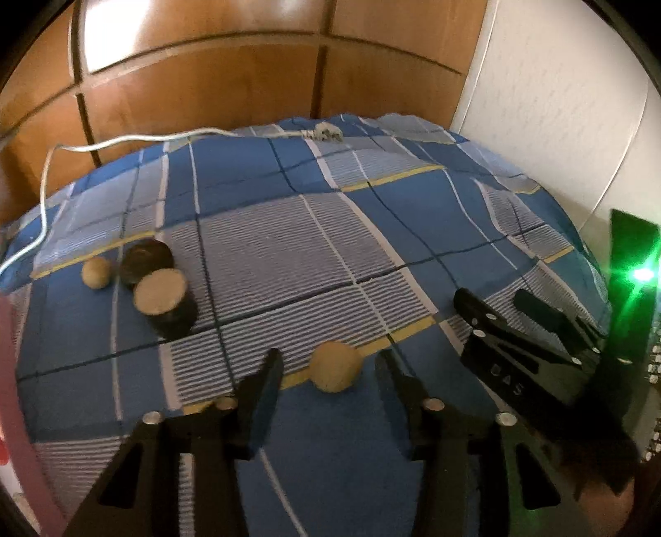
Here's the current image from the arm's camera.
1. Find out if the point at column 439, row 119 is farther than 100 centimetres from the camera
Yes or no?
No.
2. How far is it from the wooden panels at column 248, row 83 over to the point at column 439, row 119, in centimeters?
46.6
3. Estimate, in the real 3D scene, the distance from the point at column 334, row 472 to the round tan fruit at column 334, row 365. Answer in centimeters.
5.6
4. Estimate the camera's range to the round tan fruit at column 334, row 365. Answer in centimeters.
11.7
